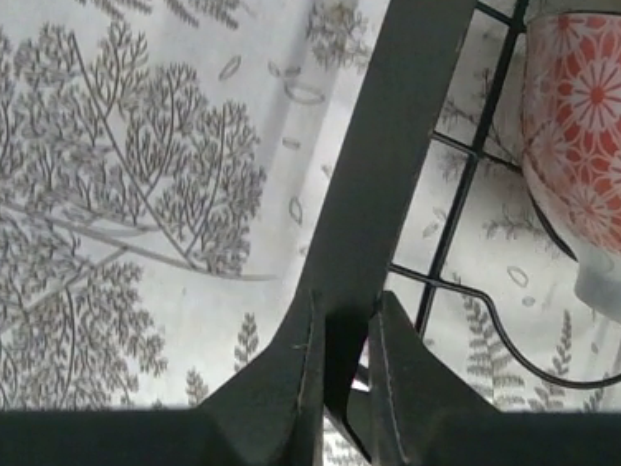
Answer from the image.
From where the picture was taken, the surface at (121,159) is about 18.4 centimeters away.
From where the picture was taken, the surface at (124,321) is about 18.9 centimeters away.
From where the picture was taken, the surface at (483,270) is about 21.6 centimeters away.
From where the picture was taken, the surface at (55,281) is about 18.3 centimeters away.
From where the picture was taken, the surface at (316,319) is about 12.1 centimeters away.
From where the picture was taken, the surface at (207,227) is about 19.2 centimeters away.
